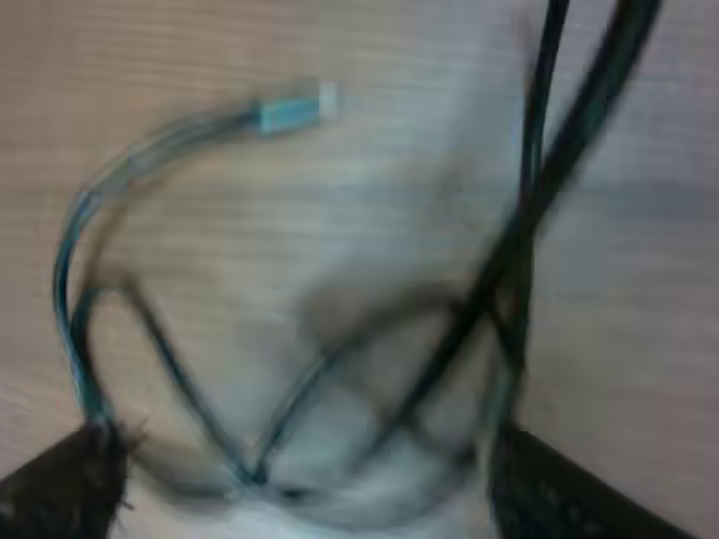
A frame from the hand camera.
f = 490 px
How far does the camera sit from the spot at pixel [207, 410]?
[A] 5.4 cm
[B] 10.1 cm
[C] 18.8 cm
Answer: C
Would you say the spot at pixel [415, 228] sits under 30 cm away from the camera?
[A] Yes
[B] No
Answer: A
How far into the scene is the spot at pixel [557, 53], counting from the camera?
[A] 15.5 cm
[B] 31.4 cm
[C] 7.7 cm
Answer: A
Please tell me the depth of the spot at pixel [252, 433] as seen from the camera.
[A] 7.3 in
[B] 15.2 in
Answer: A
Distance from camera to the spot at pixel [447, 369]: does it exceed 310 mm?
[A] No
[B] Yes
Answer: A
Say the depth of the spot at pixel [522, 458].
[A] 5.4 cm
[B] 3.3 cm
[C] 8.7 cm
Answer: C
